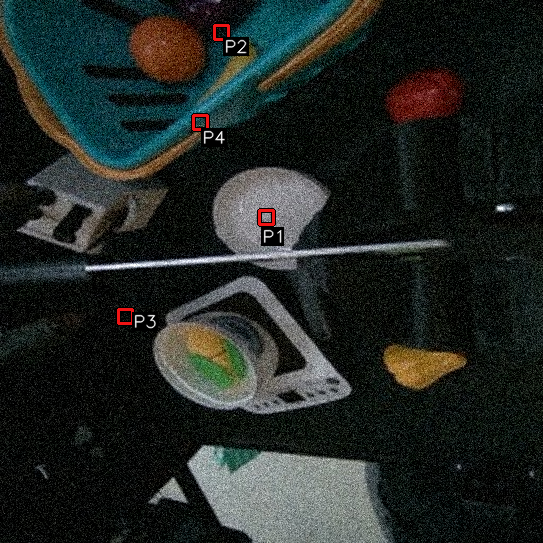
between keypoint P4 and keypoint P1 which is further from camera Keypoint P1
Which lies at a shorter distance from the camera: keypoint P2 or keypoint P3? Keypoint P2
